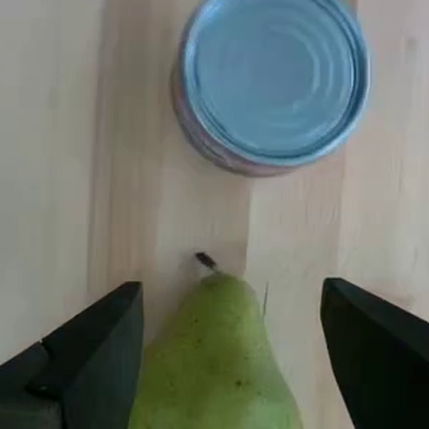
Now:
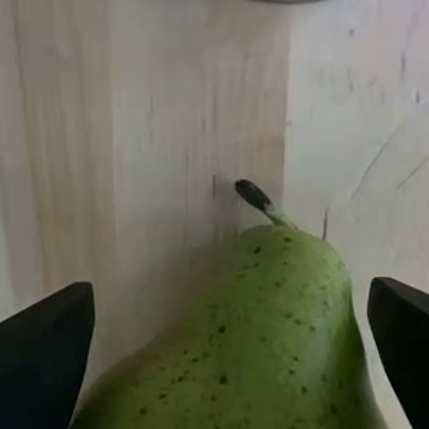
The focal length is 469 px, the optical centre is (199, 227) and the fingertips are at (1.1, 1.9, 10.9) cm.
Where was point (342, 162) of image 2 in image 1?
[276, 258]
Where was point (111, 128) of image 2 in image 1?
[156, 232]
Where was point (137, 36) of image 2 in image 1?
[175, 186]
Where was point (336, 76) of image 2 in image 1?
[273, 215]
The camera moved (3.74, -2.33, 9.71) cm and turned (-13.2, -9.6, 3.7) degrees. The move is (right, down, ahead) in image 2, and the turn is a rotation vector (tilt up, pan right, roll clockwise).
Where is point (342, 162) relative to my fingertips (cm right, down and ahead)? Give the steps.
Match in image 1: (276, 258)
Lens distortion: small
Corrected for the turn = (276, 258) rotated by (13.2, 9.6, -3.7) degrees = (360, 140)
Disparity in y = 140 - 162 = -22 px
Pixels from centre = 140 - 227 = -87 px
Depth = (focal length * move down - pixels from centre * move ahead) / disparity = (469 * (-2.33) - (-87) * 9.71) / (-22) = (-1092.77 - (-844.77)) / (-22) = -248 / (-22) = 11.3 cm
Right of the camera = (x - centre x) * depth / focal length = (342 - 199) * 11.3 / 469 = 3.4 cm
Down from the camera = (y - centre y) * depth / focal length = (162 - 227) * 11.3 / 469 = -1.6 cm
Offset = (right, down, depth) - fingertips = (3.4, -1.6, 11.3) - (1.1, 1.9, 10.9) = (2.3, -3.5, 0.4) cm
Would closing now pinch that exact spot? no
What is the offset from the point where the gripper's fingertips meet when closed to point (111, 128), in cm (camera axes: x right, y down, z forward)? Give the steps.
Match in image 1: (156, 232)
Lens distortion: small
Corrected for the turn = (156, 232) rotated by (13.2, 9.6, -3.7) degrees = (232, 122)
Disparity in x = 232 - 111 = 121 px
Pixels from centre = 232 - 199 = 33 px
Depth = (focal length * move right - pixels from centre * move ahead) / disparity = (469 * 3.74 - 33 * 9.71) / 121 = (1754.06 - 320.43) / 121 = 1433.63 / 121 = 11.8 cm
Right of the camera = (x - centre x) * depth / focal length = (111 - 199) * 11.8 / 469 = -2.2 cm
Down from the camera = (y - centre y) * depth / focal length = (128 - 227) * 11.8 / 469 = -2.5 cm
Offset = (right, down, depth) - fingertips = (-2.2, -2.5, 11.8) - (1.1, 1.9, 10.9) = (-3.3, -4.4, 0.9) cm
Would closing now pinch that exact spot? no
